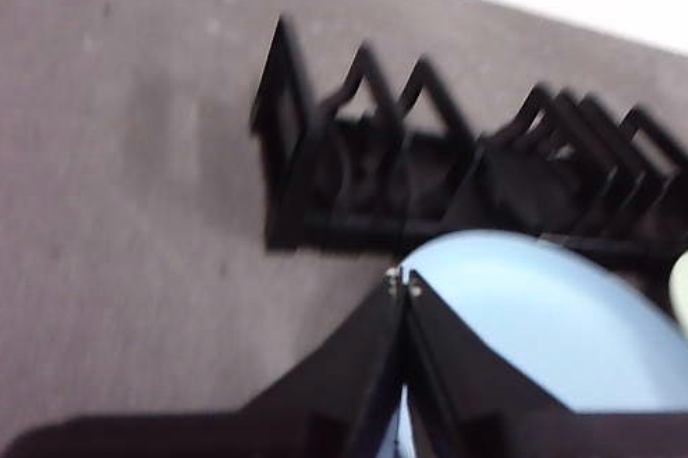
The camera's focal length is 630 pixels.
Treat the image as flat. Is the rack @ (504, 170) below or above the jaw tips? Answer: above
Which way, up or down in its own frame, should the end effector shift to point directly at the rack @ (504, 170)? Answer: down
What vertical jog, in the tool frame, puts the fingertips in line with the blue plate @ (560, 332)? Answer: down 0.146 m
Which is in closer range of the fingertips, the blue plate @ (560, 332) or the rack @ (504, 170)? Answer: the blue plate
